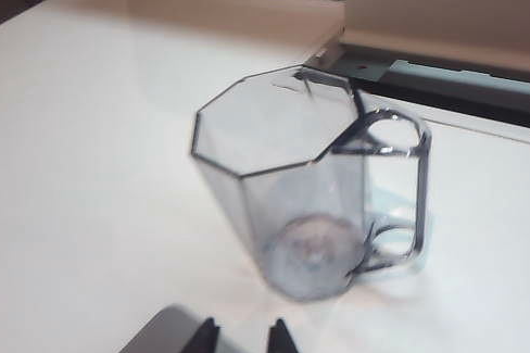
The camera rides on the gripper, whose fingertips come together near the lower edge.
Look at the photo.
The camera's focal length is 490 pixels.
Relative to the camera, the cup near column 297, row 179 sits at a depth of 0.20 m.
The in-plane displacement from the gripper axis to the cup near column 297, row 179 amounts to 0.01 m right and 0.03 m down.
